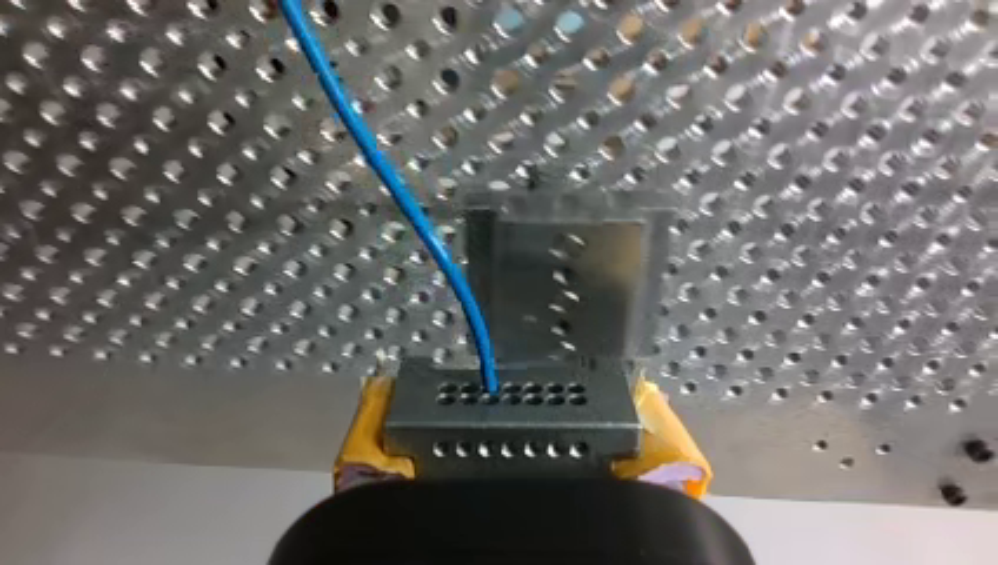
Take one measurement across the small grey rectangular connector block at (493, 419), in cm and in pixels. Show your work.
Real span ≈ 4.0 cm
Edge pixels: (387, 419), (636, 419)
Span in pixels = 636 - 387 = 249 px
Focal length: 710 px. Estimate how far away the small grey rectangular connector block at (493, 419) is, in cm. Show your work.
Distance from the camera = focal length × real span / span in pixels = 710 × 4.0 / 249 = 11.4 cm
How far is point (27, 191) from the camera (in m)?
0.28
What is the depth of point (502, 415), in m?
0.12
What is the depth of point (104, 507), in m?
0.37
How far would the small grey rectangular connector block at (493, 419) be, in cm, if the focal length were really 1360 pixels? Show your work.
Distance from the camera = focal length × real span / span in pixels = 1360 × 4.0 / 249 = 21.8 cm
